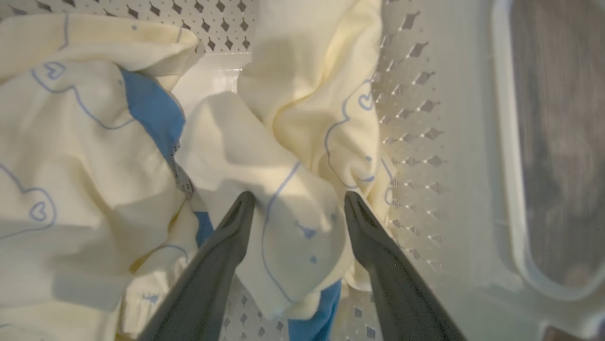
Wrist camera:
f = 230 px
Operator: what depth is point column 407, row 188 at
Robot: Approximately 22.2 centimetres.
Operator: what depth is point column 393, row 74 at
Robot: Approximately 21.1 centimetres.
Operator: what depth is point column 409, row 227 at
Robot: Approximately 22.8 centimetres.
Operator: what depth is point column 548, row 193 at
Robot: Approximately 27.3 centimetres.
